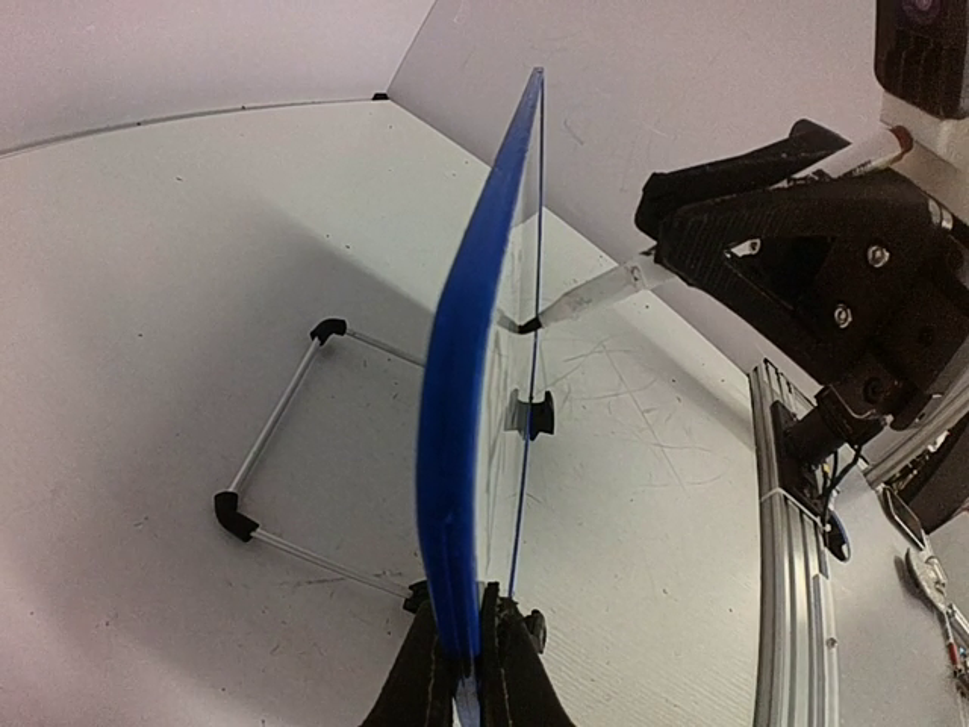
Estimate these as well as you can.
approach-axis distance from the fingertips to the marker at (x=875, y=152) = 62 mm
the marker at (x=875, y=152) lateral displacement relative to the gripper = right 116 mm
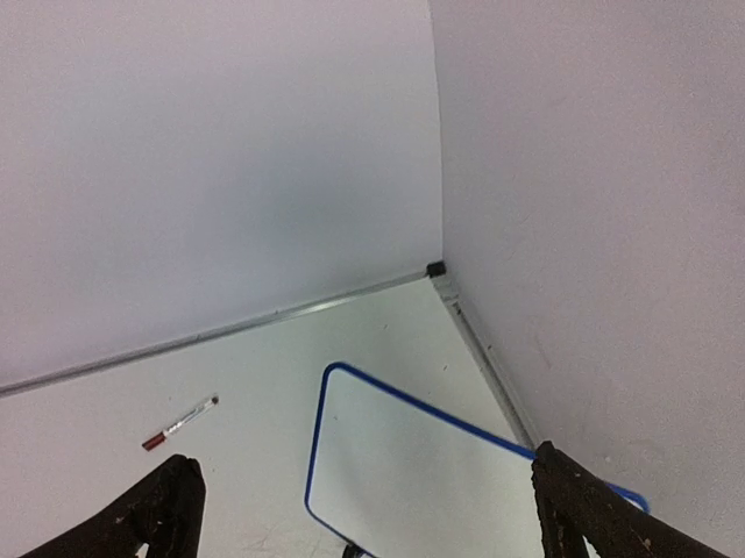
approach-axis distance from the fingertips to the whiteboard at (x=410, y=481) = 144 mm
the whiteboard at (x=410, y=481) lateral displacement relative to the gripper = right 38 mm
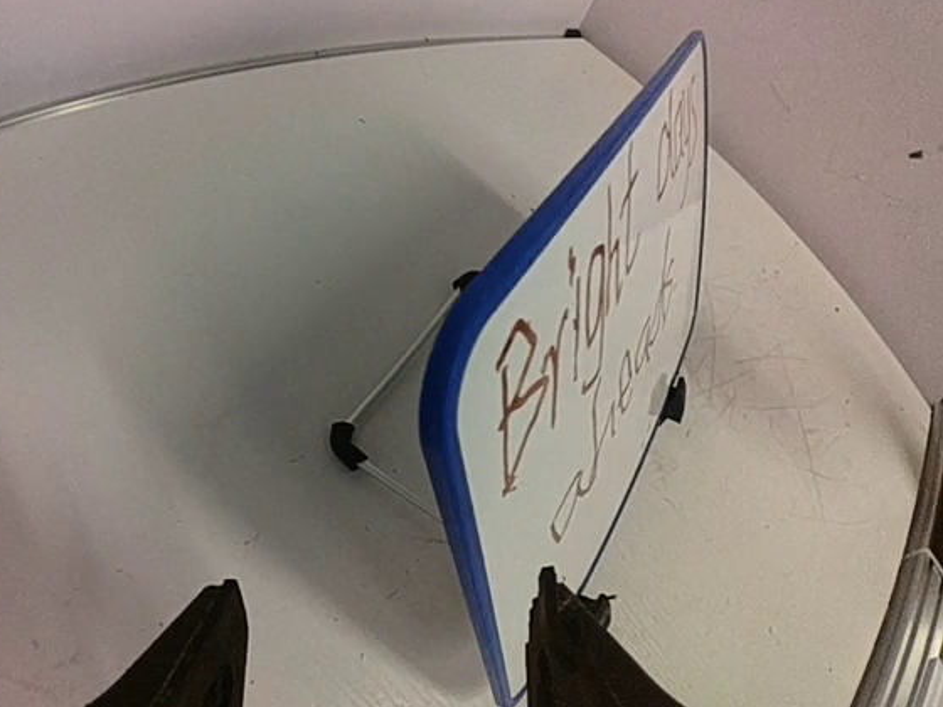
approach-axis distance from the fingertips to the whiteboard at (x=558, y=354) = 58 mm
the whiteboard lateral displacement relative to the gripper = right 41 mm
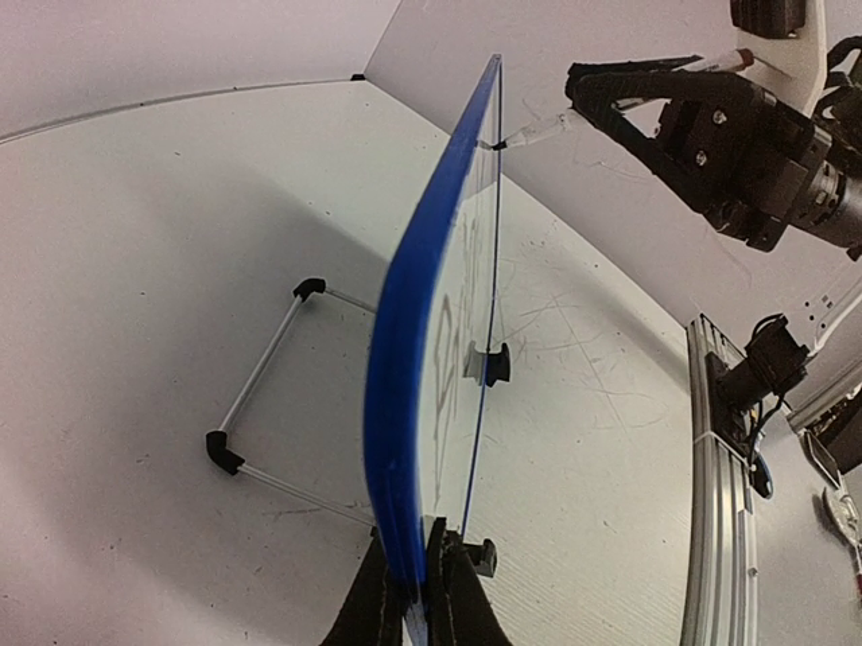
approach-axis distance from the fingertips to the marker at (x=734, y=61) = 124 mm
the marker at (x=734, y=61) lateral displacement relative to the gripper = right 141 mm
